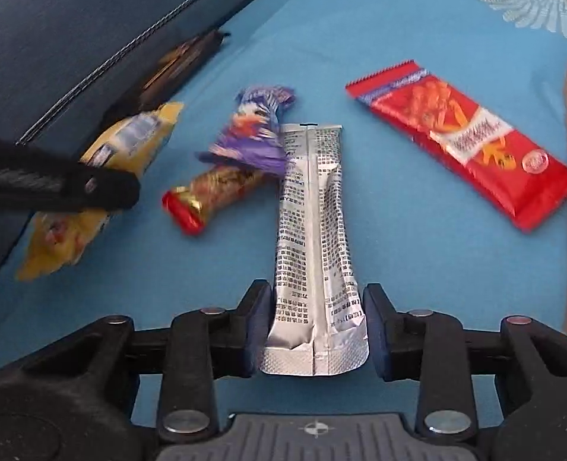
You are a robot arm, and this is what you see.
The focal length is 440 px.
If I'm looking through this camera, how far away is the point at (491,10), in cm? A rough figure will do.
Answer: 34 cm
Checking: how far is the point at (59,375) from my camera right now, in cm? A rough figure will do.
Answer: 8 cm
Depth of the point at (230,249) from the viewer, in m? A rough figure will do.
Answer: 0.21 m
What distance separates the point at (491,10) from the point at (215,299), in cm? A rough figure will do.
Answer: 35 cm
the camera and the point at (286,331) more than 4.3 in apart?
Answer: yes
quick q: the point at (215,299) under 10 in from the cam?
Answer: yes
